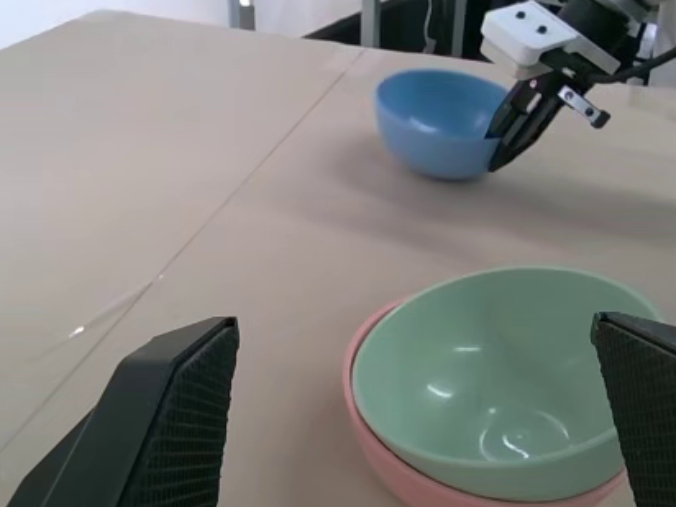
(1) Give me the depth of the point at column 181, row 248.
Solution: 456 mm
(2) I'd like to know the distance between the point at column 535, row 420 and the point at column 181, row 248.
Solution: 264 mm
(3) Which one's nearer, the pink bowl @ column 465, row 499 or the point at column 443, row 356?
Solution: the pink bowl @ column 465, row 499
(4) At what distance from the camera does the point at column 484, row 402 appear?
Solution: 331 mm
